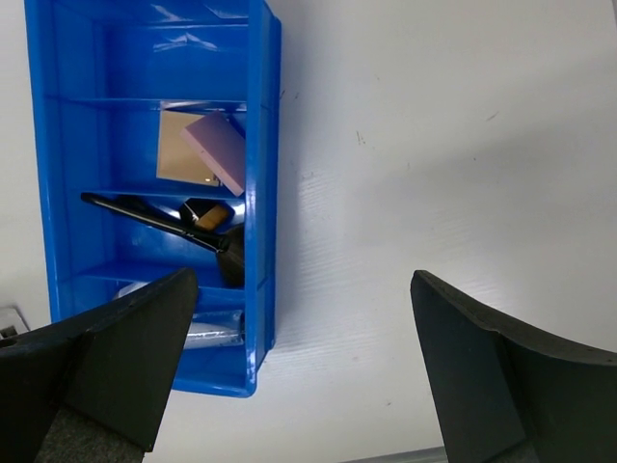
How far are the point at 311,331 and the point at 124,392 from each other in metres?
0.317

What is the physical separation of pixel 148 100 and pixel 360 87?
0.627 ft

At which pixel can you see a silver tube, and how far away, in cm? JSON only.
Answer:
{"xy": [208, 334], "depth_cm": 37.5}

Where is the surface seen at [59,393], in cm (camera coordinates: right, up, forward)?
(-4.9, -3.2, 7.2)

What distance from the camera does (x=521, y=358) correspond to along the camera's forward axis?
70 millimetres

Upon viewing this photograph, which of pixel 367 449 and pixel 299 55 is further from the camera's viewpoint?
pixel 367 449

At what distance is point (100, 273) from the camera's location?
1.235 ft

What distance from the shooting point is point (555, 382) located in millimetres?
59

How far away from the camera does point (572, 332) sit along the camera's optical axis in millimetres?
364

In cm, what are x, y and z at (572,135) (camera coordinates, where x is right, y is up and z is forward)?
(22.9, 8.4, 33.6)

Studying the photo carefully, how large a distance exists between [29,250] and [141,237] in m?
0.149

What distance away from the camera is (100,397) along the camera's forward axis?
8.5 centimetres

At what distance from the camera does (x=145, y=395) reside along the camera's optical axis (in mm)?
107

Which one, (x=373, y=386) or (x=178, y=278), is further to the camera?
(x=373, y=386)

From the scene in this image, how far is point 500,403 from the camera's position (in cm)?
7.7

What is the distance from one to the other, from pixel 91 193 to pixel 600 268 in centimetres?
48.9

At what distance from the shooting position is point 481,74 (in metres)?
0.339

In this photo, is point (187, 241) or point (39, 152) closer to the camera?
point (39, 152)
